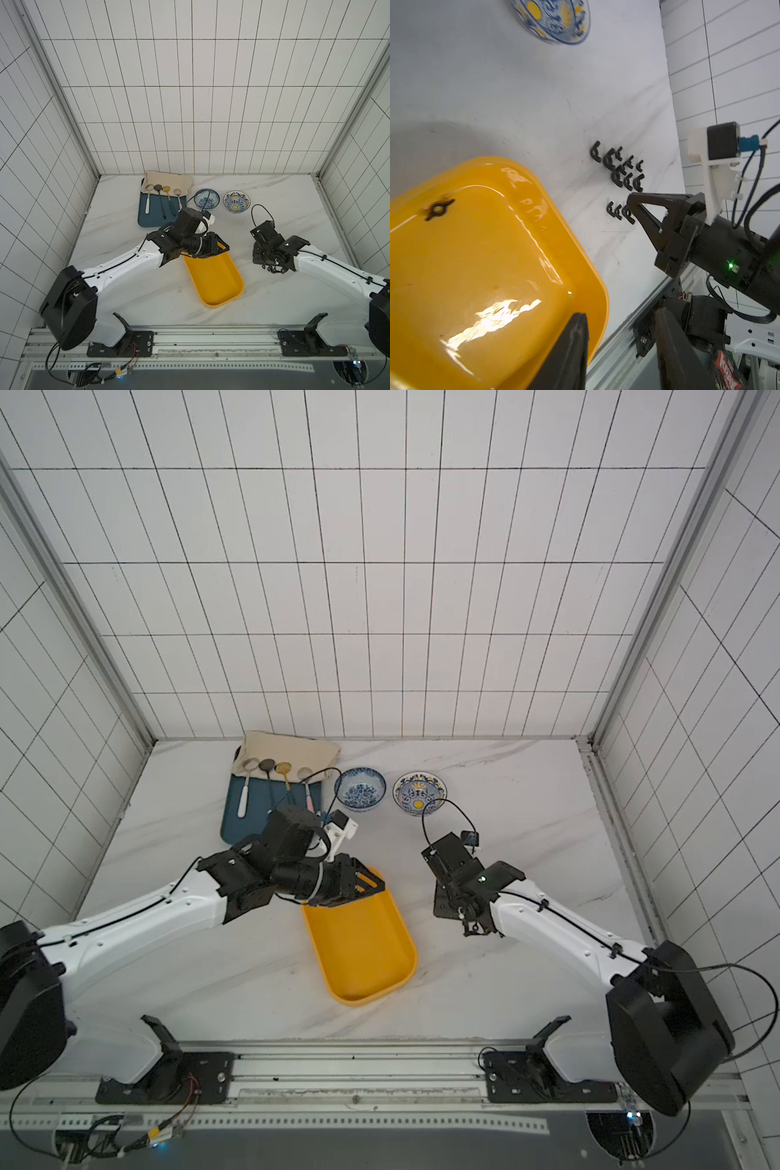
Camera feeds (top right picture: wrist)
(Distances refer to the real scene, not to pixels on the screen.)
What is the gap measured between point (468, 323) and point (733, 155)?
0.306m

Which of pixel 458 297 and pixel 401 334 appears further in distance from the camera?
pixel 458 297

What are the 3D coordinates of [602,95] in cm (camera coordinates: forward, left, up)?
(40.8, -3.6, 17.4)

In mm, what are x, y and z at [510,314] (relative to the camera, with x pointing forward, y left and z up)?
(270, 85, -130)

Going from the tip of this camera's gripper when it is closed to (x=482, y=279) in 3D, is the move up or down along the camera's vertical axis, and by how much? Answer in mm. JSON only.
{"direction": "down", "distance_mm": 35}

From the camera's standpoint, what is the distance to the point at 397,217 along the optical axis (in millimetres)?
204

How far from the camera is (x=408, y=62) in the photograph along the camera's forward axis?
0.747ft

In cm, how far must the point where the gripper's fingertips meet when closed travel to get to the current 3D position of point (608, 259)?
31.2

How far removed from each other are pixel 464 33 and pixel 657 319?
1.047 feet

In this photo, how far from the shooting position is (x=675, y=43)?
1.902 feet

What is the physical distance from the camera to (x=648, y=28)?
535 millimetres

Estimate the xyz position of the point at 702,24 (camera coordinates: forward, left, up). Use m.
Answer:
(0.525, -0.301, 0.409)

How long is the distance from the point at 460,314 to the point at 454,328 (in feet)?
0.037

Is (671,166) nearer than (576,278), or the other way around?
(576,278)

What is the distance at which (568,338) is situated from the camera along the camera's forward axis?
0.074 metres

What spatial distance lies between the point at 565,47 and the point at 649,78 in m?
0.268

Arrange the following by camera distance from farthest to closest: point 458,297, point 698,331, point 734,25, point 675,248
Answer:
point 734,25 → point 698,331 → point 458,297 → point 675,248

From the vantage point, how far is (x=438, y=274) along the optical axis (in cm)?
23.1

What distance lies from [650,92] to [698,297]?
0.453m

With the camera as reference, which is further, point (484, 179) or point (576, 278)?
point (576, 278)

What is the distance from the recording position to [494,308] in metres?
0.260

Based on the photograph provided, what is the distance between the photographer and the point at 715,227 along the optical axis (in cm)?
20.9

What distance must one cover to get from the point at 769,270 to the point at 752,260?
0.068 feet

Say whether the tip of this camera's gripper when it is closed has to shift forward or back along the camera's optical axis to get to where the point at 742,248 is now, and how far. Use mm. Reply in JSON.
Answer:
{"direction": "forward", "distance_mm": 97}

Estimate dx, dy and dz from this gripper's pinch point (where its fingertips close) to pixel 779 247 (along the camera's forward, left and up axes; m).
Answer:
(0.058, -0.139, 0.012)

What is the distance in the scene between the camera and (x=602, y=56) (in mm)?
410

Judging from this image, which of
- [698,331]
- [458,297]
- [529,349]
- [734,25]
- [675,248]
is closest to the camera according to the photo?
[675,248]
